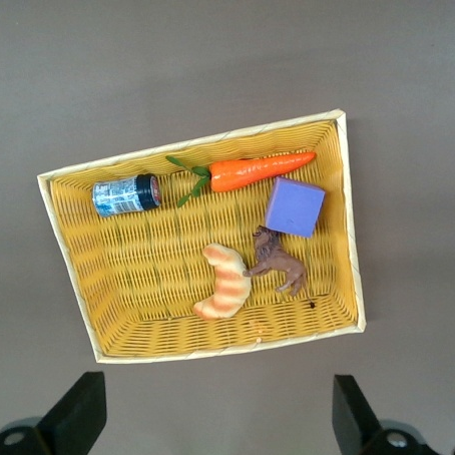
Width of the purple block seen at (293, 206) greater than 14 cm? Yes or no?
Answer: No.
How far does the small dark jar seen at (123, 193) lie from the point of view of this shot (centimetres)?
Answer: Roughly 50.2 cm.
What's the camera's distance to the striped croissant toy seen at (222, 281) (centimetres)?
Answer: Roughly 54.7 cm.
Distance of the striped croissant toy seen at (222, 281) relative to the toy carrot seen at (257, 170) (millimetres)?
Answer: Roughly 160 mm.
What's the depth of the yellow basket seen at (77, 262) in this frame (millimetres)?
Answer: Roughly 535 mm.
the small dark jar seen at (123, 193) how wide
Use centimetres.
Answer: Roughly 4.3 cm.
